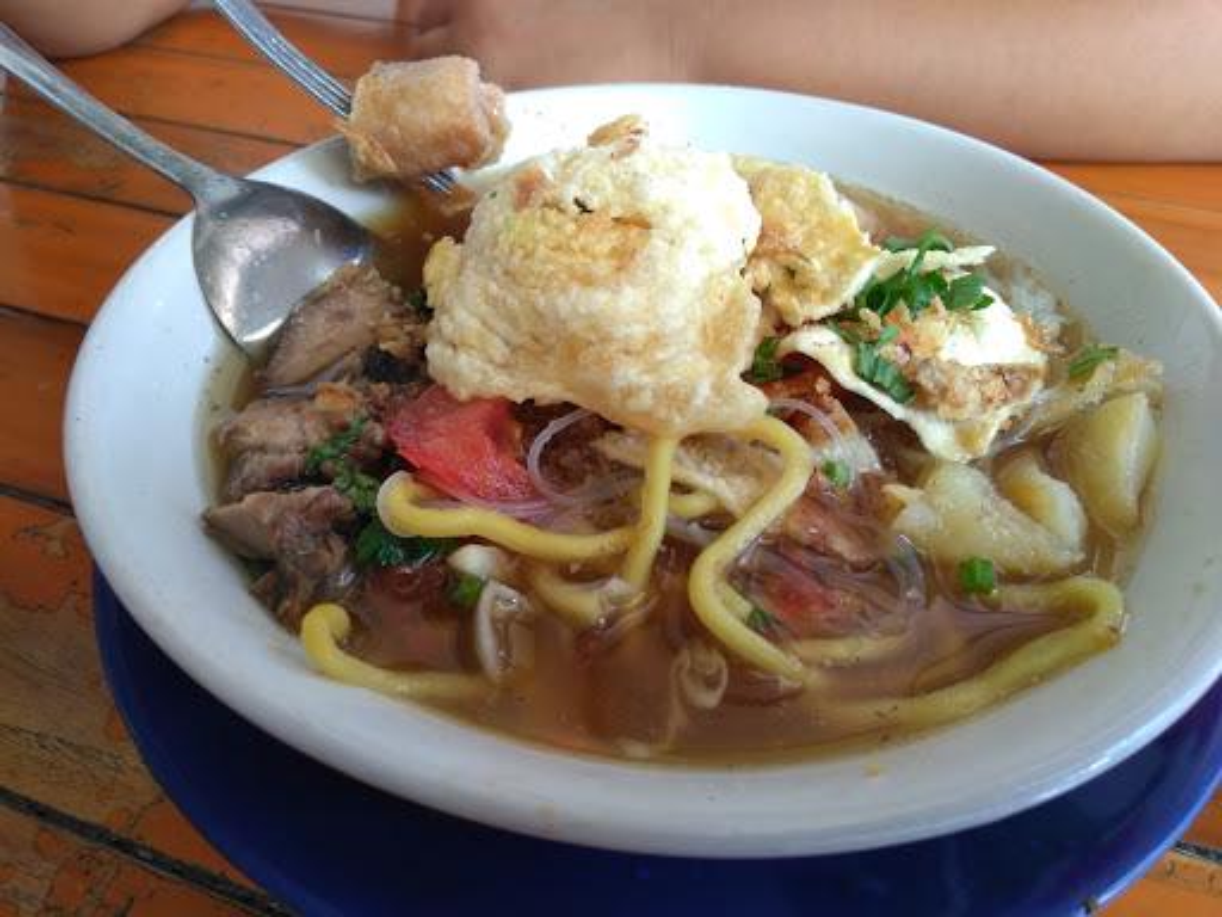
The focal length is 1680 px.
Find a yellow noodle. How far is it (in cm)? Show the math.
Pixel: (1010, 667)
Opposite edges: (838, 727), (1122, 598)
Size in the image = sqrt((1122 - 838)**2 + (727 - 598)**2) = 312 px
Actual size ~ 5.3 cm
Depth = focal length * actual size / size in the image = 1680 * 5.3 / 312 = 28.5 cm
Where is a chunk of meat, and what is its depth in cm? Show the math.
Pixel: (423, 118)
Opposite edges: (342, 132), (502, 106)
Size in the image = sqrt((502 - 342)**2 + (132 - 106)**2) = 162 px
Actual size ~ 3.7 cm
Depth = focal length * actual size / size in the image = 1680 * 3.7 / 162 = 38.4 cm
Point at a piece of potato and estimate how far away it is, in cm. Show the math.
Pixel: (977, 524)
Opposite edges: (889, 488), (1077, 562)
Size in the image = sqrt((1077 - 889)**2 + (562 - 488)**2) = 202 px
Actual size ~ 3.8 cm
Depth = focal length * actual size / size in the image = 1680 * 3.8 / 202 = 31.6 cm
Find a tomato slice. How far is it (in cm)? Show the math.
Pixel: (464, 445)
Opposite edges: (397, 411), (538, 493)
Size in the image = sqrt((538 - 397)**2 + (493 - 411)**2) = 163 px
Actual size ~ 3.1 cm
Depth = focal length * actual size / size in the image = 1680 * 3.1 / 163 = 32.0 cm
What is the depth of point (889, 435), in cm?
34.0
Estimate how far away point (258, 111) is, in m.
0.488
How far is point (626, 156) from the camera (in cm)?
32.7
